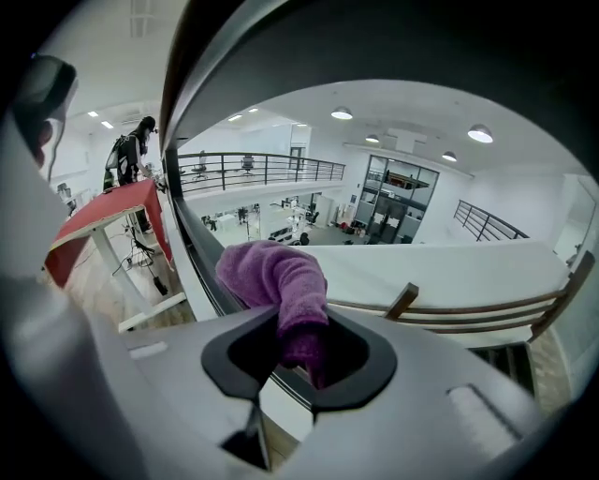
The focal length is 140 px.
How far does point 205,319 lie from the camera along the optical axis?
65.7 centimetres

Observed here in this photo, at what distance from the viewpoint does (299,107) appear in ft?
10.807

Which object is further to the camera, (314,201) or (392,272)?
(314,201)

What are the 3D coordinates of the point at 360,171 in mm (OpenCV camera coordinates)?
(3038, -3351, 6812)

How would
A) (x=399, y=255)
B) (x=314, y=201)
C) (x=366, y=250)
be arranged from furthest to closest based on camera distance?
(x=314, y=201), (x=366, y=250), (x=399, y=255)

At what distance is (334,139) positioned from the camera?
5.721 meters

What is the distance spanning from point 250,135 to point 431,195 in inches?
376.94

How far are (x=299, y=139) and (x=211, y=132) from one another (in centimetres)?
443.0

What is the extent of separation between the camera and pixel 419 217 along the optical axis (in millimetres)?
5762

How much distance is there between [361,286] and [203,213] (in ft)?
10.948

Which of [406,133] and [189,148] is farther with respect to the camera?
[189,148]

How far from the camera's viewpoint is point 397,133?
3795 mm

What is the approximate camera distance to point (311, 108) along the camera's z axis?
3556 millimetres

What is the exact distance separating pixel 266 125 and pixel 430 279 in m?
7.733

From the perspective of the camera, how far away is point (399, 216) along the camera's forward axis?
643.5 centimetres

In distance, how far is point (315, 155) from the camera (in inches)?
208.74

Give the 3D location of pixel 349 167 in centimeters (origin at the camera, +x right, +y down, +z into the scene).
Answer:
(250.2, -363.3, 703.4)

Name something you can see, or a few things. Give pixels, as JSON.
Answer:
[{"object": "purple cloth", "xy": [277, 277]}]
